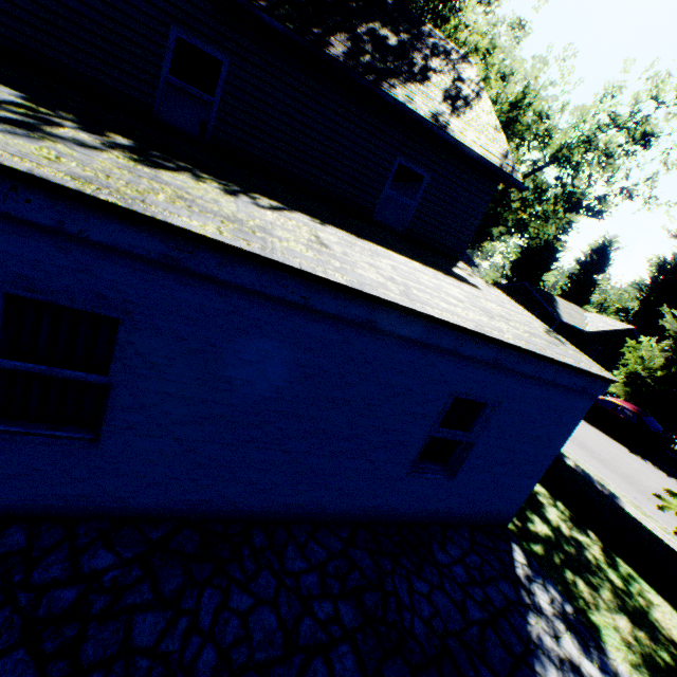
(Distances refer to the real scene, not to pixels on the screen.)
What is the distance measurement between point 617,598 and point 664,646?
2.42 ft

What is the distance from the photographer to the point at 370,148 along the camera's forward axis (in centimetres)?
788

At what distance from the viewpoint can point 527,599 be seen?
5.22 meters

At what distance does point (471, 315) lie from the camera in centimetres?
482

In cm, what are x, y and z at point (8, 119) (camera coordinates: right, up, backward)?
(-300, 200, -309)

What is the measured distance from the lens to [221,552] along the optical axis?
4047mm

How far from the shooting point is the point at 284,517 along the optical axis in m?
4.77

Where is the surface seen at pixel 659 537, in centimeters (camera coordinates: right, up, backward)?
(677, -420, -713)

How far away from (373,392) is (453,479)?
2.50 metres

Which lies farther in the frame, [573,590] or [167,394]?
[573,590]

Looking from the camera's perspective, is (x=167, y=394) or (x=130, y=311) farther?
(x=167, y=394)

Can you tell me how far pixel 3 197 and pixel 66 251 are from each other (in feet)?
1.59

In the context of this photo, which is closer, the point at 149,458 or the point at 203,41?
the point at 149,458

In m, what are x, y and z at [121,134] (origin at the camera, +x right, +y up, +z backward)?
(-2.84, 2.66, -4.42)

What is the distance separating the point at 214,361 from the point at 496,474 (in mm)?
5194

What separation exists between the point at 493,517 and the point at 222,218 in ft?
22.8

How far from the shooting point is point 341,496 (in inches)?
195

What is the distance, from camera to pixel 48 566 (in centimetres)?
328

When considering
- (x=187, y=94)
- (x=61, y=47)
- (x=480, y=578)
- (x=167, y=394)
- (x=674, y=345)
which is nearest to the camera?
(x=167, y=394)

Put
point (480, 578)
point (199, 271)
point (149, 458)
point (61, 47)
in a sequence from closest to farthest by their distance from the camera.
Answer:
point (199, 271)
point (149, 458)
point (480, 578)
point (61, 47)

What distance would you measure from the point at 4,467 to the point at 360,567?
4.21 m

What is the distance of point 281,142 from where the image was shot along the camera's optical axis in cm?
728

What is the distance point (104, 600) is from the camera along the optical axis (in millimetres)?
3203
